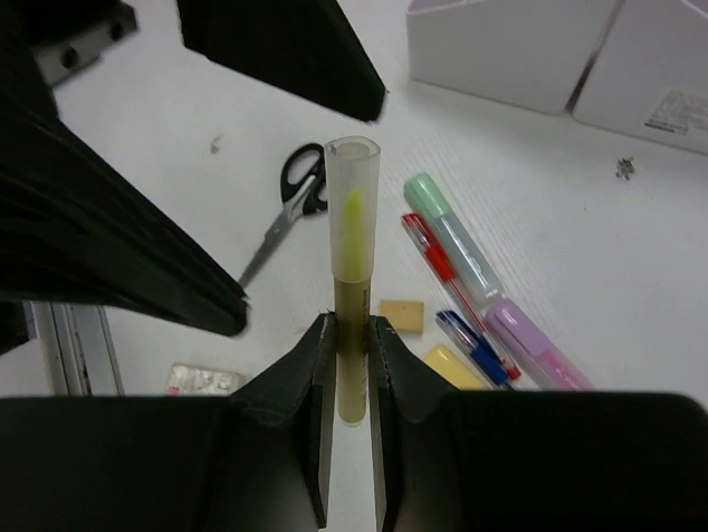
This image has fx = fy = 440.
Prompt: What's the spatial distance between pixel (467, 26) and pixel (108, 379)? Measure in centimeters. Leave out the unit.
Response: 39.1

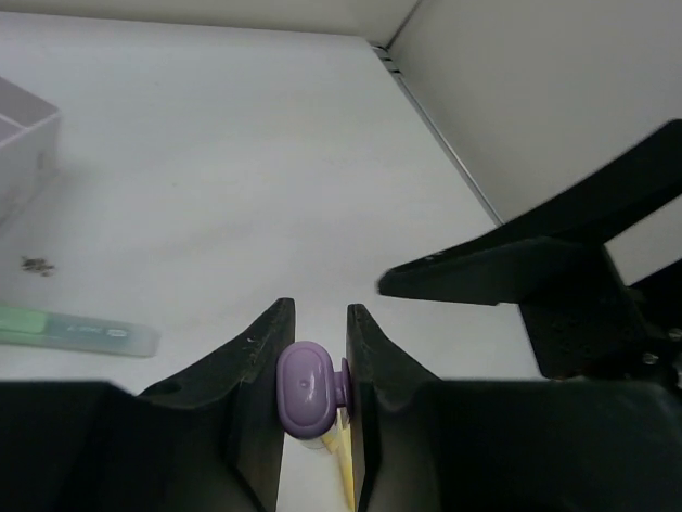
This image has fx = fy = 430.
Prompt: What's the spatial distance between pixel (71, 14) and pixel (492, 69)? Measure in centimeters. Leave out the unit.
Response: 63.8

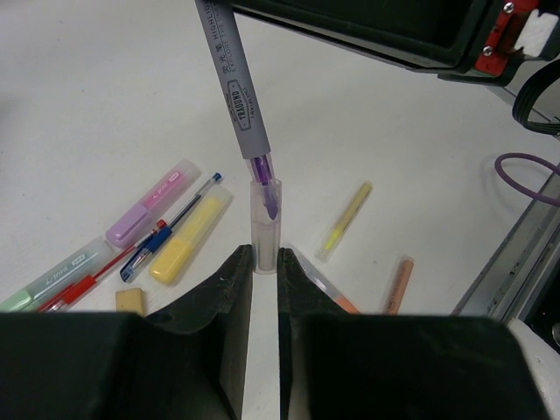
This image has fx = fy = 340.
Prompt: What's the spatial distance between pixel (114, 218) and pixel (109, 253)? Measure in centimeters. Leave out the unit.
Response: 3.9

